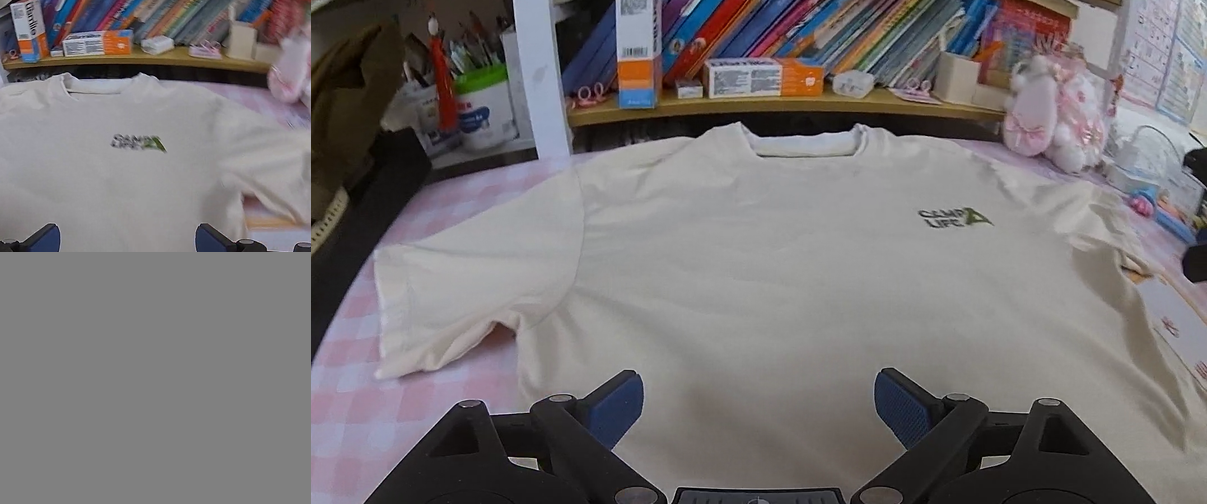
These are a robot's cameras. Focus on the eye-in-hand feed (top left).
distance from camera to the spot at <60, 93>?

0.495 metres

distance from camera to the T-shirt near <99, 183>?

0.323 metres

distance from camera to the spot at <20, 146>?

0.379 metres

distance from camera to the spot at <110, 49>?

0.545 metres

distance from camera to the spot at <261, 140>?

0.393 metres

distance from camera to the spot at <147, 114>?

0.437 metres

Please report the distance between the lens and the spot at <262, 189>.

0.318 metres

